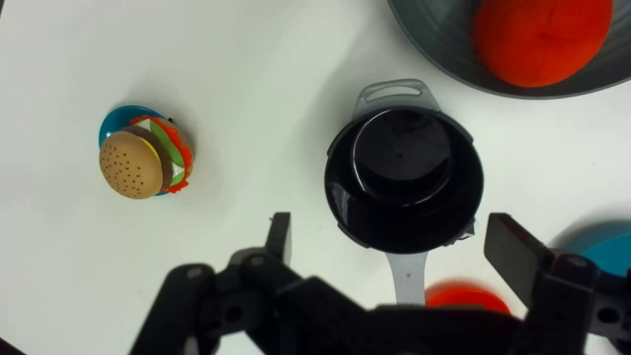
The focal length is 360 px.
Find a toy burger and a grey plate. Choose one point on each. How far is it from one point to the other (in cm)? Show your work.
Toy burger: pixel (145, 157), depth: about 31.4 cm
Grey plate: pixel (435, 20), depth: about 28.8 cm
Difference in the image plane: about 26.6 cm
Depth difference = 31.4 - 28.8 = 2.6 cm
Distance = sqrt(difference in the image plane^2 + depth difference^2) = sqrt(26.6^2 + 2.6^2) = 26.7 cm
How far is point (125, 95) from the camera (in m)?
0.37
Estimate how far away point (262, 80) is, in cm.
34.1
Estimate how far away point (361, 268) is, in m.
0.40
